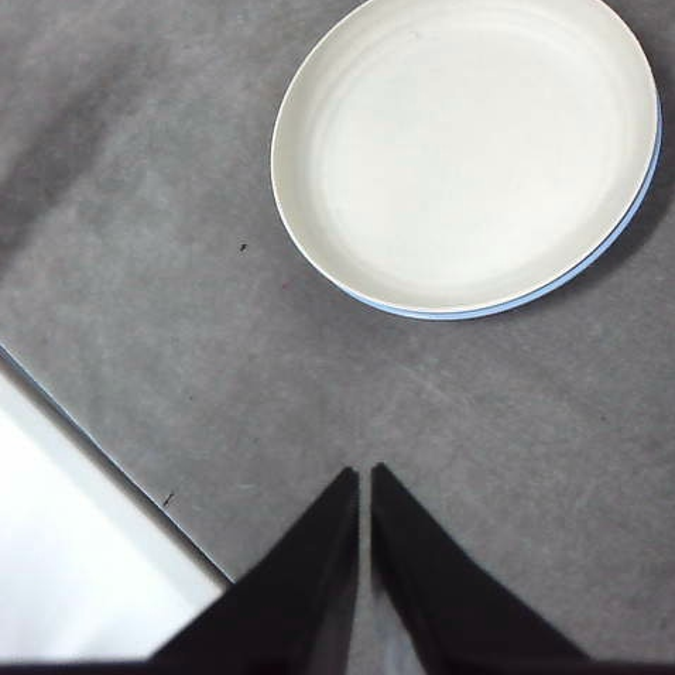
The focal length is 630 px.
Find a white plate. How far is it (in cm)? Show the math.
Pixel: (465, 141)
Edge pixels: (271, 158), (655, 158)
Apparent size = 655 - 271 = 384 px
Actual size ≈ 20.2 cm
Distance = focal length * actual size / apparent size = 630 * 20.2 / 384 = 33.1 cm
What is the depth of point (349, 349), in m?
0.359
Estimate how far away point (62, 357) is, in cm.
42.5
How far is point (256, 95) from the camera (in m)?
0.436
